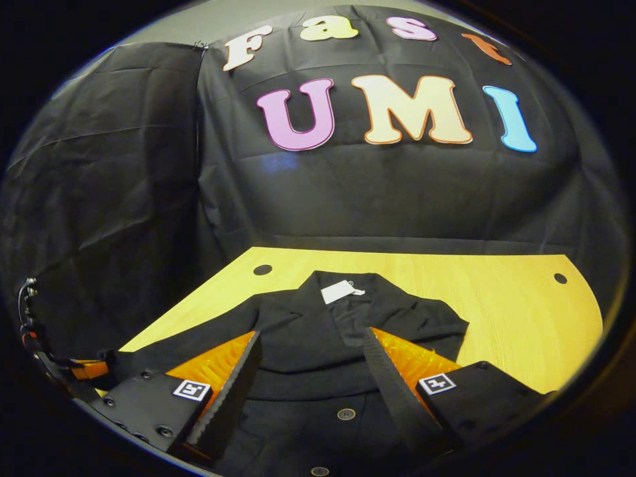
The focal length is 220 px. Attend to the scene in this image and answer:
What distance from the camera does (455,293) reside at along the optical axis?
0.362m

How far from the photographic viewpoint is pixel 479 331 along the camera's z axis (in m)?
0.249

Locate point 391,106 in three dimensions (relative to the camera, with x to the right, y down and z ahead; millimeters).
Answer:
(236, -485, 548)

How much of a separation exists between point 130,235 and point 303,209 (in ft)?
2.153

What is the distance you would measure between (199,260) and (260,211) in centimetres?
38.5

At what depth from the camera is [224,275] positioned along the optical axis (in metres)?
0.545

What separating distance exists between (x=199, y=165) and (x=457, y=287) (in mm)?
1065

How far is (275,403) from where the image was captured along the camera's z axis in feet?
0.621

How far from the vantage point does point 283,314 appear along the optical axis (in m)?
0.374

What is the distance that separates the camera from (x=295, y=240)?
860mm

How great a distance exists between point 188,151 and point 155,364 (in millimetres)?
904

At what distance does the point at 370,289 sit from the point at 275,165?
1.999ft

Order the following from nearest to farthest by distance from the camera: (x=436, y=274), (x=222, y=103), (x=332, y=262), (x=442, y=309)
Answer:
1. (x=442, y=309)
2. (x=436, y=274)
3. (x=332, y=262)
4. (x=222, y=103)

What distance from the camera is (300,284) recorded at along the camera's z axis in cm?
48.0

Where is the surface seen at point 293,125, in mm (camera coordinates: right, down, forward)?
(-81, -460, 680)

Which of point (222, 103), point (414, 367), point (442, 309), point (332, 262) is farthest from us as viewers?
point (222, 103)

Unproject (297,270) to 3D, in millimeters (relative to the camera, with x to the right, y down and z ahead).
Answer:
(-52, 90, 540)

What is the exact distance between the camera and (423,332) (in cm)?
26.0

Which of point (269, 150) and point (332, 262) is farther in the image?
point (269, 150)

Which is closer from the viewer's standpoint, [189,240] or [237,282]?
[237,282]

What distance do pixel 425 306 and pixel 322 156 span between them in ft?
1.986

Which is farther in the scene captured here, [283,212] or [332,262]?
[283,212]

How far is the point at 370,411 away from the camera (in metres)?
0.173
